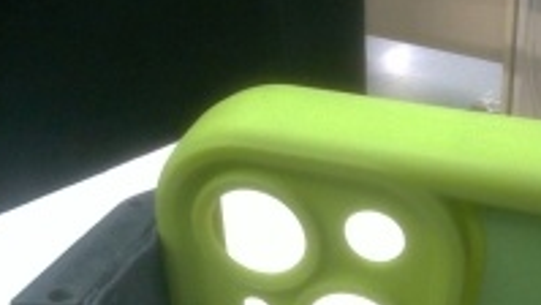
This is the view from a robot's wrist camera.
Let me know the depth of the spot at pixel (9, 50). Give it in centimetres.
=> 116.7
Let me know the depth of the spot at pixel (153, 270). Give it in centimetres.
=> 8.3
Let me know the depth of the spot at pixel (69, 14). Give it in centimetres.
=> 123.6
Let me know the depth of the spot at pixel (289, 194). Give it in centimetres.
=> 7.5
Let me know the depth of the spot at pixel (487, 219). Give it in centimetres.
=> 6.7
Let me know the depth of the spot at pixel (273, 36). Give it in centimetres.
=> 162.3
